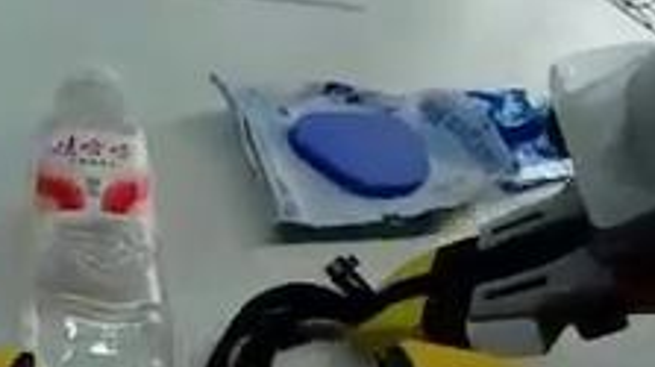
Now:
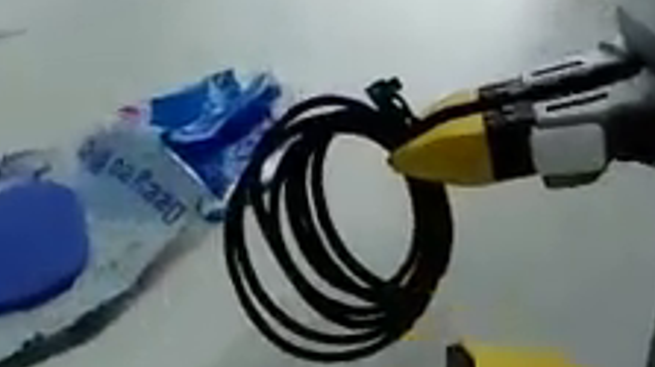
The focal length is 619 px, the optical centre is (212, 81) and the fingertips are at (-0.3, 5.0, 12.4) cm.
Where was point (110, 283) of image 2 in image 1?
[442, 198]
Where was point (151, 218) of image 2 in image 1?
[473, 167]
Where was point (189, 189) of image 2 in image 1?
[504, 155]
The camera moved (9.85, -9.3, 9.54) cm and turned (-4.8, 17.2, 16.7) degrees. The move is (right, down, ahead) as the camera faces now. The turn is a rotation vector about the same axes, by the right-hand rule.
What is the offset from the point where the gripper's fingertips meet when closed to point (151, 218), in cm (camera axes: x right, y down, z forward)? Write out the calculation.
Same point in image 1: (473, 167)
Lens distortion: noticeable, but triangulation still works here
Without the rotation = (473, 167) rotated by (4.8, -17.2, -16.7) degrees = (280, 64)
Parallax in y = 64 - 218 = -154 px
Pixels from centre = 64 - 81 = -17 px
Depth = (focal length * move down - pixels from centre * move ahead) / parallax = (619 * (-9.3) - (-17) * 9.54) / (-154) = (-5756.7 - (-162.18)) / (-154) = -5594.52 / (-154) = 36.3 cm
Right of the camera ~ -3.7 cm
Down from the camera ~ 8.2 cm
Offset = (right, down, depth) - fingertips = (-3.7, 8.2, 36.3) - (-0.3, 5.0, 12.4) = (-3.4, 3.2, 23.9) cm
Between the fingers? no
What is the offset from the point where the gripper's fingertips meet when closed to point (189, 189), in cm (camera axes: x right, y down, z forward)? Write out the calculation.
Same point in image 1: (504, 155)
Lens distortion: noticeable, but triangulation still works here
Without the rotation = (504, 155) rotated by (4.8, -17.2, -16.7) degrees = (302, 45)
Parallax in y = 45 - 189 = -144 px
Pixels from centre = 45 - 81 = -36 px
Depth = (focal length * move down - pixels from centre * move ahead) / parallax = (619 * (-9.3) - (-36) * 9.54) / (-144) = (-5756.7 - (-343.44)) / (-144) = -5413.26 / (-144) = 37.6 cm
Right of the camera = (x - centre x) * depth / focal length = (189 - 212) * 37.6 / 619 = -1.4 cm
Down from the camera = (y - centre y) * depth / focal length = (189 - 81) * 37.6 / 619 = 6.6 cm
Offset = (right, down, depth) - fingertips = (-1.4, 6.6, 37.6) - (-0.3, 5.0, 12.4) = (-1.1, 1.6, 25.2) cm
Between the fingers? no
